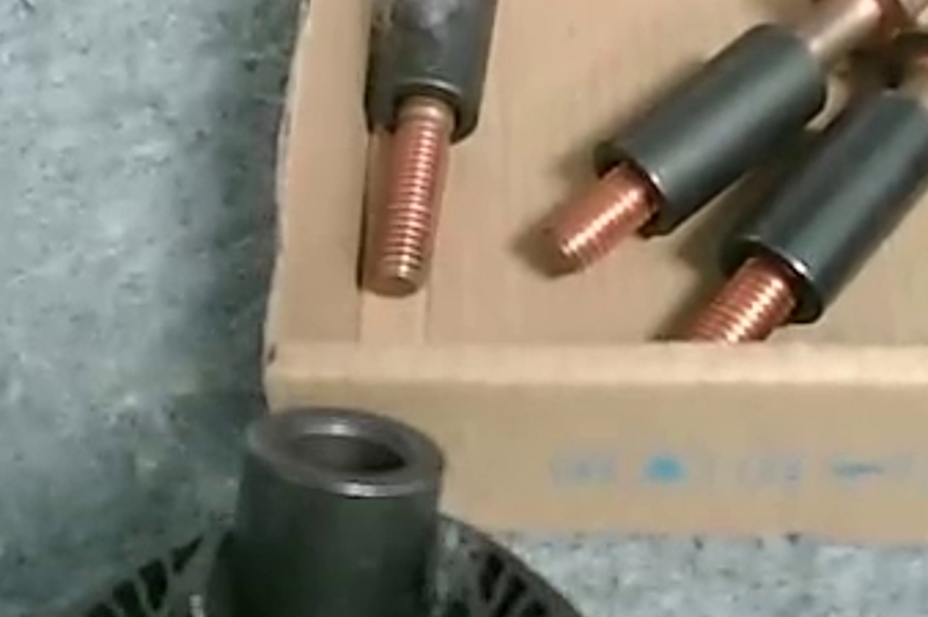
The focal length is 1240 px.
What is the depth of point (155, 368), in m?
0.194
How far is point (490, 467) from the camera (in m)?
0.151
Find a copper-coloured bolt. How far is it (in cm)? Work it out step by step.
Location: (759, 89)
Edges: (700, 70), (773, 152)
Apparent size = sqrt((773 - 700)**2 + (152 - 70)**2) = 110 px
Real size ~ 1.6 cm
Distance = focal length * real size / apparent size = 1240 * 1.6 / 110 = 18.0 cm
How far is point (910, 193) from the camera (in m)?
0.179
